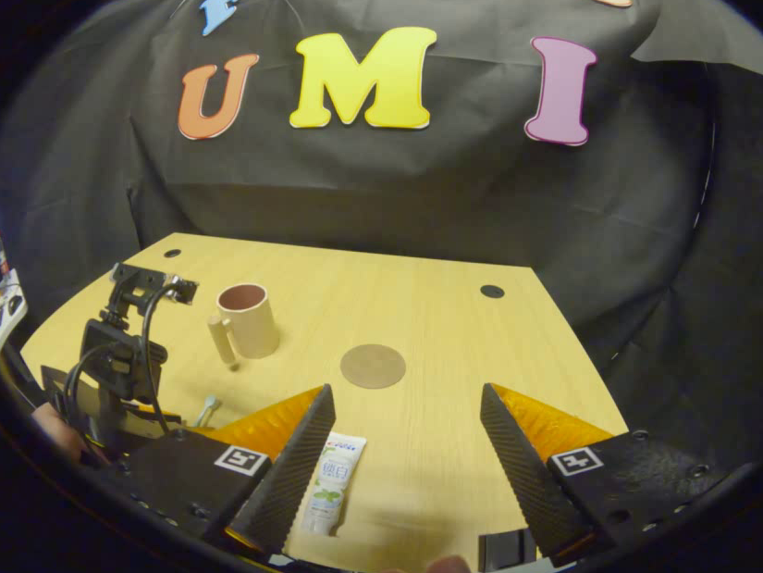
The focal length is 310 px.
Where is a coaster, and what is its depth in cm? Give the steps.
Location: (372, 361)
Opposite edges: (340, 366), (404, 366)
Size in the image = 404 - 340 = 64 px
Physical size ≈ 8.9 cm
Depth = focal length * physical size / size in the image = 310 * 8.9 / 64 = 43.1 cm
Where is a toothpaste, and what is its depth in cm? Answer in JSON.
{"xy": [343, 446], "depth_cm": 27.2}
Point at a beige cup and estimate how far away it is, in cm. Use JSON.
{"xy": [245, 319], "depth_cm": 35.9}
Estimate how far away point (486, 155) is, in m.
0.628
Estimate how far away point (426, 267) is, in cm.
72.3
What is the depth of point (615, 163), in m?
0.570
